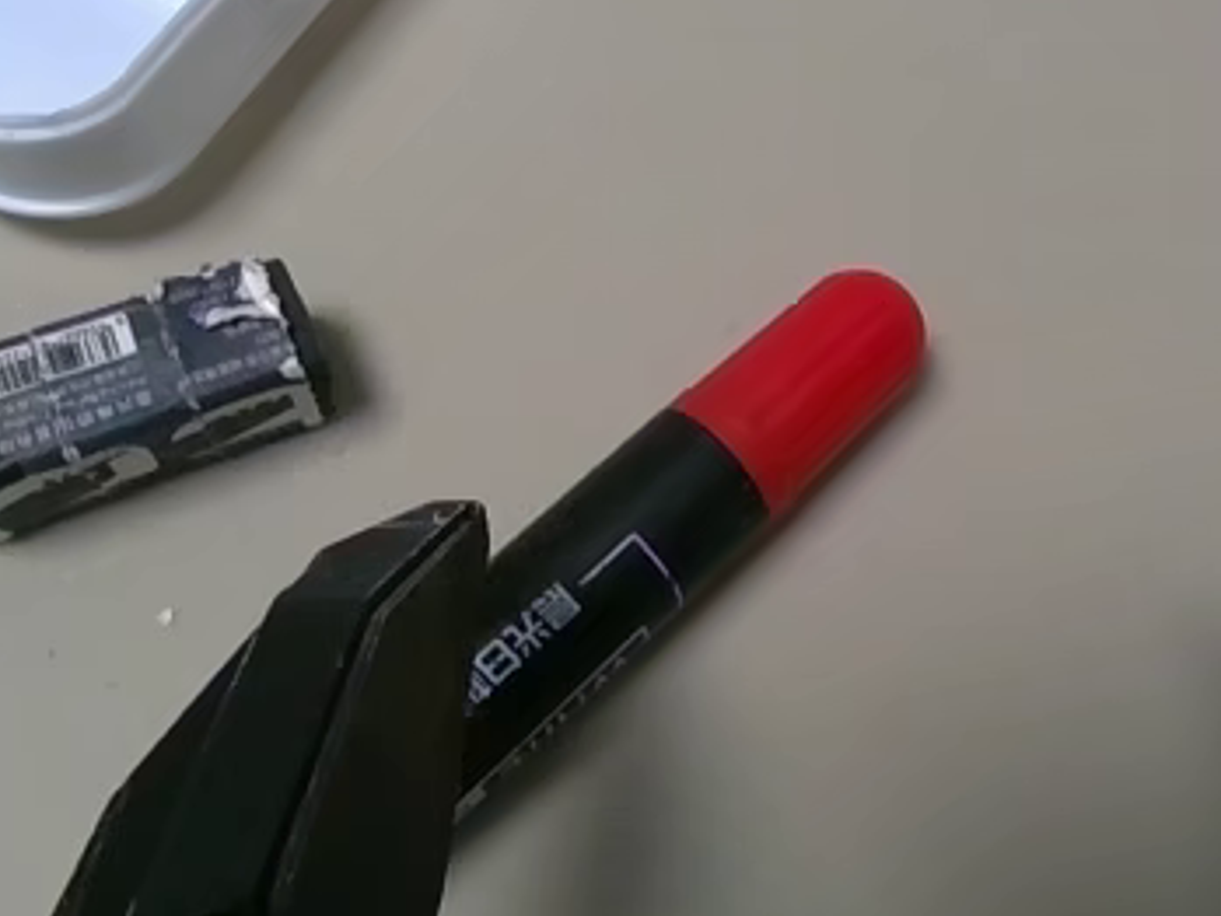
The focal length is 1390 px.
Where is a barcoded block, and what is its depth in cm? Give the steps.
Pixel: (110, 396)
Edge pixels: (81, 317), (140, 489)
Size in pixels = √((140 - 81)² + (489 - 317)²) = 182 px
Physical size ≈ 2.0 cm
Distance = focal length × physical size / size in pixels = 1390 × 2.0 / 182 = 15.3 cm
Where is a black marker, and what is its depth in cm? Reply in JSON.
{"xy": [641, 550], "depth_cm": 14.9}
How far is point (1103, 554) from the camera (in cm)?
16.1
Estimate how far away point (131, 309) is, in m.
0.151
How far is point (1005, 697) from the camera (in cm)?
15.4
